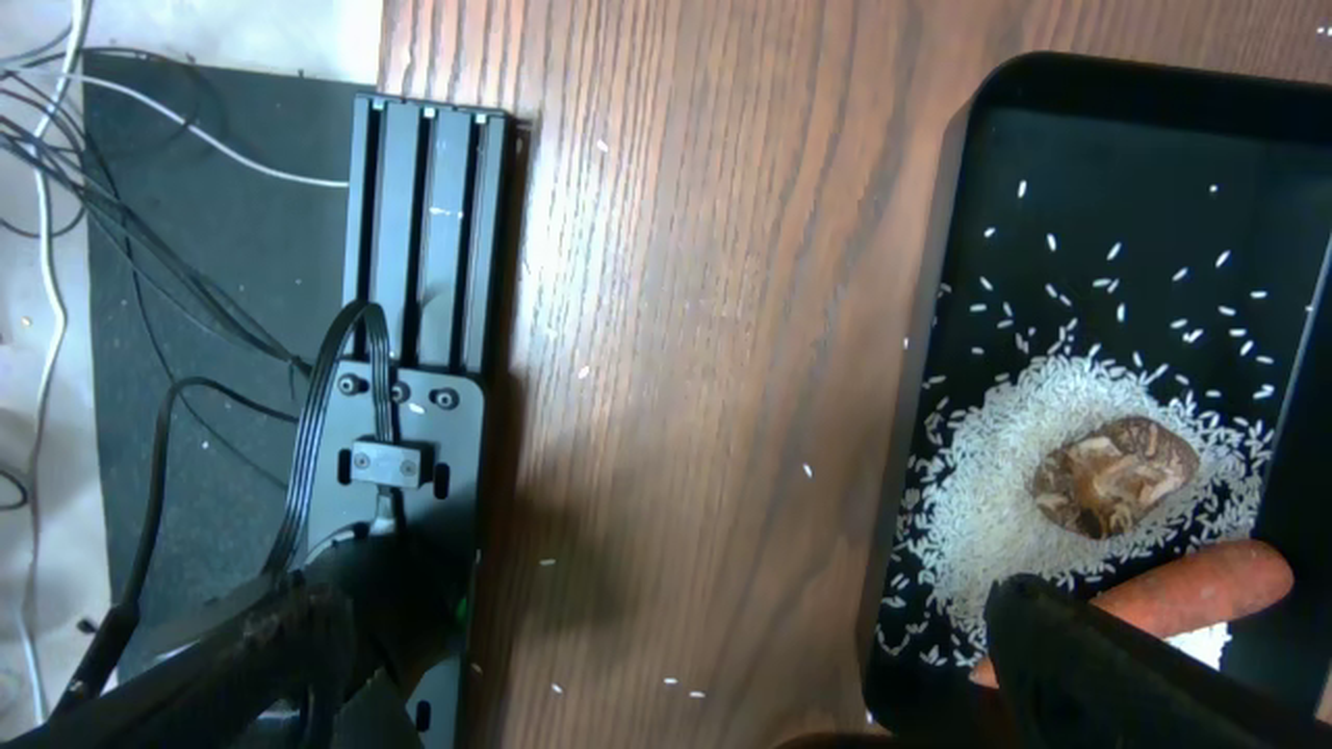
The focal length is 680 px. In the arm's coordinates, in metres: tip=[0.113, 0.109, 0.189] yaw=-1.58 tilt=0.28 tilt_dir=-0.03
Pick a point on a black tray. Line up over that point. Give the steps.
Black tray: pixel (1172, 159)
Spot straight below the gripper: (666, 371)
Gap right in the picture ≈ 0.204 m
Gap up in the picture ≈ 0.092 m
Picture right, in the arm's axes = (cos(yaw), sin(yaw)) = (cos(-1.58), sin(-1.58)) = (-0.009, -1.000)
Picture up, in the arm's axes = (-sin(yaw), cos(yaw)) = (1.000, -0.009)
Move = gap right × picture right + gap up × picture up = 0.204 × (-0.009, -1.000) + 0.092 × (1.000, -0.009) = (0.090, -0.205) m
Goal = tip + move = (0.113, 0.109) + (0.090, -0.205) = (0.203, -0.096) m
Length of the move = √(0.090² + (-0.205)²) = 0.224 m
Lined up before the move (within 0.02 m)? 0.224 ≥ 0.02, so no
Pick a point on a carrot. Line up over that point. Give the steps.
Carrot: pixel (1228, 581)
Spot straight below the gripper: (666, 371)
Gap right in the picture ≈ 0.235 m
Gap up in the picture ≈ -0.079 m
Picture right, in the arm's axes = (cos(yaw), sin(yaw)) = (cos(-1.58), sin(-1.58)) = (-0.009, -1.000)
Picture up, in the arm's axes = (-sin(yaw), cos(yaw)) = (1.000, -0.009)
Move = gap right × picture right + gap up × picture up = 0.235 × (-0.009, -1.000) + (-0.079) × (1.000, -0.009) = (-0.081, -0.234) m
Goal = tip + move = (0.113, 0.109) + (-0.081, -0.234) = (0.032, -0.125) m
Length of the move = √((-0.081)² + (-0.234)²) = 0.248 m
Lined up before the move (within 0.02 m)? 0.248 ≥ 0.02, so no
